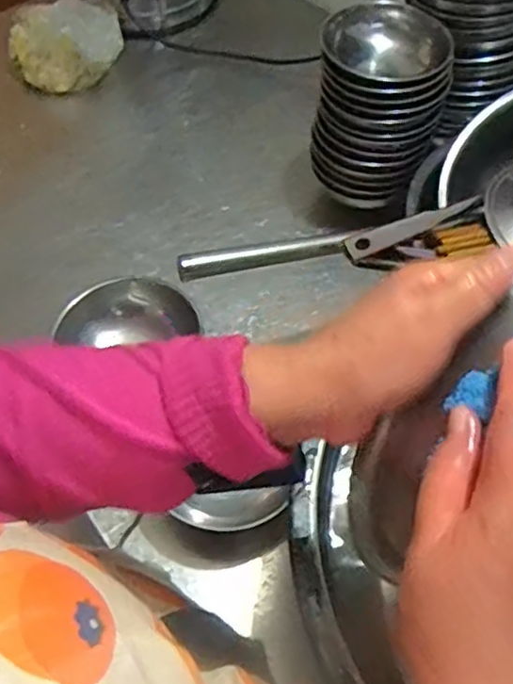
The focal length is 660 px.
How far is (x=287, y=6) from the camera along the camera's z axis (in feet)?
3.893

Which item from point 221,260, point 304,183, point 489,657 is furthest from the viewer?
point 304,183

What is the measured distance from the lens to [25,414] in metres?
0.338

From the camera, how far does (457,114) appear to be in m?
0.862

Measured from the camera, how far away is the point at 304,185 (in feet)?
3.127

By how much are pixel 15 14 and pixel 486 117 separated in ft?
2.435

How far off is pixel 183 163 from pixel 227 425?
0.727m

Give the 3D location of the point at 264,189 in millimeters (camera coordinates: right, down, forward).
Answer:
(11, -219, 946)

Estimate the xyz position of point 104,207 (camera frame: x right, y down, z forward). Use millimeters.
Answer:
(-216, -190, 925)

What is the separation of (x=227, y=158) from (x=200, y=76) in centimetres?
20.5

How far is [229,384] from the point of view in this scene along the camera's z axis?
31.9 cm

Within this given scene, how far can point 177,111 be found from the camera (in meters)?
1.038

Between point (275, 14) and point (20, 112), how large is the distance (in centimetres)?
49.3

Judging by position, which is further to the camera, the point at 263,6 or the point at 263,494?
the point at 263,6

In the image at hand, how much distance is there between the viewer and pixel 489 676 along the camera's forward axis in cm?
25.0

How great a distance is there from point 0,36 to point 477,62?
0.762m

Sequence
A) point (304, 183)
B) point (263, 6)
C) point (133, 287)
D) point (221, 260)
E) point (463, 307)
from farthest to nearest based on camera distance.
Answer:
point (263, 6), point (304, 183), point (133, 287), point (221, 260), point (463, 307)

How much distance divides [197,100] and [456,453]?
0.896 m

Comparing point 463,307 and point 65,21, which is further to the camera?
point 65,21

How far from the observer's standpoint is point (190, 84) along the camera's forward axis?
3.516 feet

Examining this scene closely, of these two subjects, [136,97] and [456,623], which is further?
[136,97]

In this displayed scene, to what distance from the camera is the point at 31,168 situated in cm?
100.1

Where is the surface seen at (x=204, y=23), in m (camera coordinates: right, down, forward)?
(-0.094, -0.577, 1.181)
